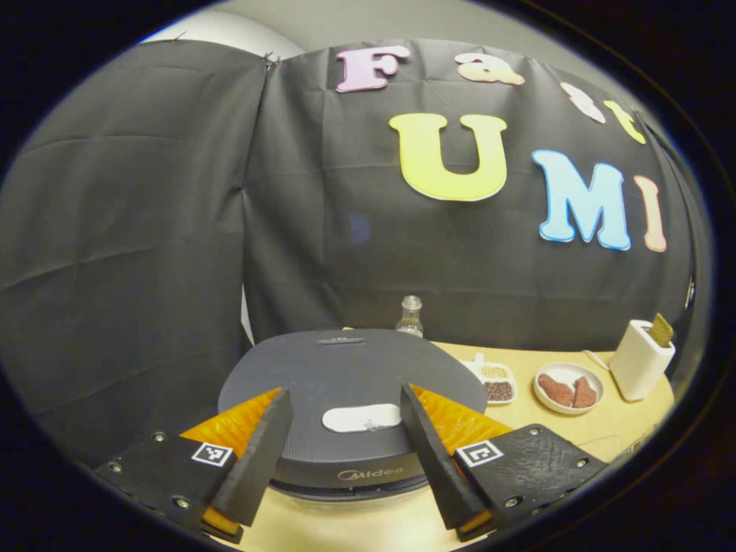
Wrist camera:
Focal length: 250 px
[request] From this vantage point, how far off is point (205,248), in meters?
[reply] About 0.67 meters from the camera.
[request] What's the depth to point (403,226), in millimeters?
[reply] About 674 millimeters from the camera.
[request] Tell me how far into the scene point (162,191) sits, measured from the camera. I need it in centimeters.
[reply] Somewhere near 49 centimeters.
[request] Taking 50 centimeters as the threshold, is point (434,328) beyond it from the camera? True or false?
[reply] True.
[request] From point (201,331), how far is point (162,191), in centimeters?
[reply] About 54 centimeters.
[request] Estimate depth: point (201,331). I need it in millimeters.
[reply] Its depth is about 660 millimeters.
